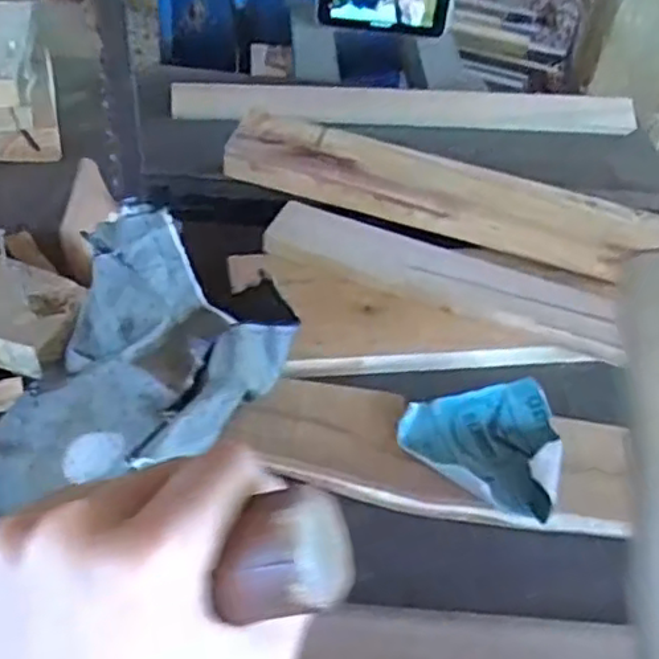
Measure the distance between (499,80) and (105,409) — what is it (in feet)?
8.17

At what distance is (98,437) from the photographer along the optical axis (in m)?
0.38

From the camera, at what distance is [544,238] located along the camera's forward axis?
54.3 centimetres

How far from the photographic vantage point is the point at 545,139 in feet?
2.41

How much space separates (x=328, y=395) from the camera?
444 mm

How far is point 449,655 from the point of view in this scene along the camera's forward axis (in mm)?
338

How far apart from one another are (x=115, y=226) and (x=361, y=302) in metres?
0.16

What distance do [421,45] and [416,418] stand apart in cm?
60.1

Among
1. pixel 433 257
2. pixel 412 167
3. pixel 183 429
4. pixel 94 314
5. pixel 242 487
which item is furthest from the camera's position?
pixel 412 167

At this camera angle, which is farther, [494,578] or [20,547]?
[494,578]

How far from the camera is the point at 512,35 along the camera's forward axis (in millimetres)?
2738

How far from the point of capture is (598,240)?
54.7cm

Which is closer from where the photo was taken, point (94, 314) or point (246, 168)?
point (94, 314)

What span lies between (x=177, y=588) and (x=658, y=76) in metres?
1.31

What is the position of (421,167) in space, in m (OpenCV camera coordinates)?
(0.069, -0.122, 0.586)

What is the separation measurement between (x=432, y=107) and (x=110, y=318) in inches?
18.48

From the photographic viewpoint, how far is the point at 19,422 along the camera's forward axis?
1.270ft

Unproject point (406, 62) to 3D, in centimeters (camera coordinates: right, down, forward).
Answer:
(9.0, -30.9, 91.0)

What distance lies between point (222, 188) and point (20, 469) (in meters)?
0.27

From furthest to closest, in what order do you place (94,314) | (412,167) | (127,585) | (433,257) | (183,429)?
(412,167) > (433,257) > (94,314) > (183,429) > (127,585)

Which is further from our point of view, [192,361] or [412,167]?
[412,167]

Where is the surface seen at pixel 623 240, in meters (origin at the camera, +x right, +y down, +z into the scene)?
(0.203, -0.061, 0.540)

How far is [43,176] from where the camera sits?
598 millimetres
